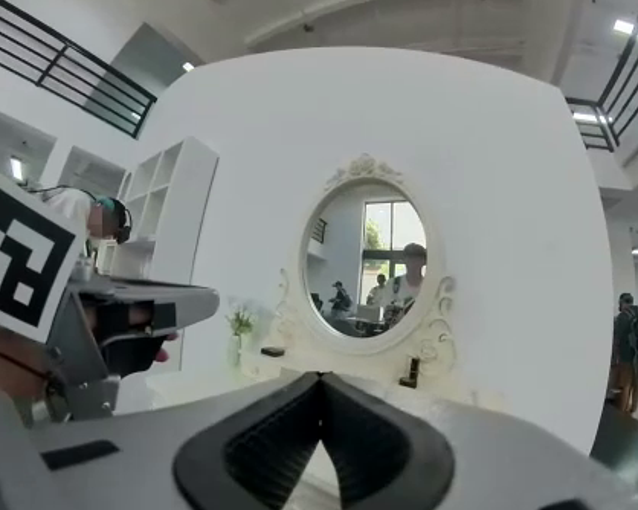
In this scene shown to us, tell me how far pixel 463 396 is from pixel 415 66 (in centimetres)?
135.7

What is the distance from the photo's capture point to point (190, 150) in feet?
3.874

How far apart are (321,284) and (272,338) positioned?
0.273 m

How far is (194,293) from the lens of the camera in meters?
0.169

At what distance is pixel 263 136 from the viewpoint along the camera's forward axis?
1184 mm

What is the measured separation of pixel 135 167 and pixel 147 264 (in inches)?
32.57

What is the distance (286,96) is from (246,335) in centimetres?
131.1

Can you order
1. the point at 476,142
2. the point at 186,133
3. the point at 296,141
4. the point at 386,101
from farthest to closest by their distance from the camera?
the point at 186,133
the point at 296,141
the point at 386,101
the point at 476,142

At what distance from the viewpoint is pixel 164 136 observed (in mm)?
2075

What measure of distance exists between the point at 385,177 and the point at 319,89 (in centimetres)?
74.9

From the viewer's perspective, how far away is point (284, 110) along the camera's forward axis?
1173mm

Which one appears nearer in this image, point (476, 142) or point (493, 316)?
point (493, 316)

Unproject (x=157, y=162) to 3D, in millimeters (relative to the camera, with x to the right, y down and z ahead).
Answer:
(-1054, -612, 1274)

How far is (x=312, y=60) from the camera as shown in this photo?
4.049ft

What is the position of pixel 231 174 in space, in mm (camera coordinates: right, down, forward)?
(-501, -461, 1233)

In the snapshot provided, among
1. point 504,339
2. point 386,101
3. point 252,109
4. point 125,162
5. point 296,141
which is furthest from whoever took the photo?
point 125,162

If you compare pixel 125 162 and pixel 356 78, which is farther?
pixel 125 162

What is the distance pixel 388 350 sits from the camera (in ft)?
2.121

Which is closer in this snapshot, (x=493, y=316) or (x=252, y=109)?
(x=493, y=316)

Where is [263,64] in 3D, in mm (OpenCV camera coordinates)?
(-442, -1515, 1507)

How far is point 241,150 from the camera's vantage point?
1.245 meters

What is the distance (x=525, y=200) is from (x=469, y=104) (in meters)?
0.460

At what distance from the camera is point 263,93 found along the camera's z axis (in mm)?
1341
